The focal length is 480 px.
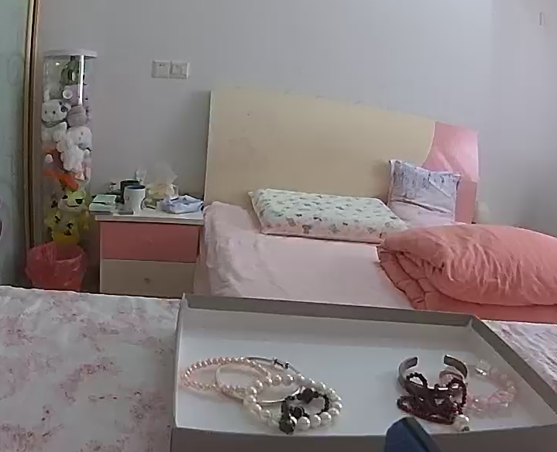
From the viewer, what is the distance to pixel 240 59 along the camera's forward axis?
7.385 ft

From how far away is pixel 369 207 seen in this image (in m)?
2.220

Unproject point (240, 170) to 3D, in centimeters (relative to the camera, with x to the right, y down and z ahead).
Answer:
(-17.8, -26.8, 229.2)

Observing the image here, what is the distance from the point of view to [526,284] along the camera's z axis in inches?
50.89

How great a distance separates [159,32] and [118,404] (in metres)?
2.166

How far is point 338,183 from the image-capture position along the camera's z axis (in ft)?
7.872

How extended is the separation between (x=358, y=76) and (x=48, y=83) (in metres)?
1.515

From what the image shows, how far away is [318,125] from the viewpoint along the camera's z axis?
2334mm

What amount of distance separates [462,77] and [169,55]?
5.227 feet

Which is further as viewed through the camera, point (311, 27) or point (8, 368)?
point (311, 27)

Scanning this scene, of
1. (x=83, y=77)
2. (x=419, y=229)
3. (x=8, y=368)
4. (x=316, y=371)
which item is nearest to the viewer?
(x=8, y=368)

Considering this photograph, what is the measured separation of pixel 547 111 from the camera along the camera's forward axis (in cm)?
265.4

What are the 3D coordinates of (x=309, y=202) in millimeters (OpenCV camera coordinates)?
(140, -107, 2143)

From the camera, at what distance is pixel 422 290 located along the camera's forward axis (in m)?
1.447

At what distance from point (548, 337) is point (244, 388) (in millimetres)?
450

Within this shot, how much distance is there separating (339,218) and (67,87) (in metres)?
1.326

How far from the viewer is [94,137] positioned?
219.0cm

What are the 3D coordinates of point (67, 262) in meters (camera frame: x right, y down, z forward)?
(-0.871, 0.140, 1.839)

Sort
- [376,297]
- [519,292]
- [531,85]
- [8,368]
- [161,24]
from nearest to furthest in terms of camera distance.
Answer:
[8,368]
[519,292]
[376,297]
[161,24]
[531,85]

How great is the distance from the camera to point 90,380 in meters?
0.336

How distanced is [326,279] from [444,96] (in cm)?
152.8

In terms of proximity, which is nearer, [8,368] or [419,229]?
[8,368]

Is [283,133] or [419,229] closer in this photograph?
[419,229]
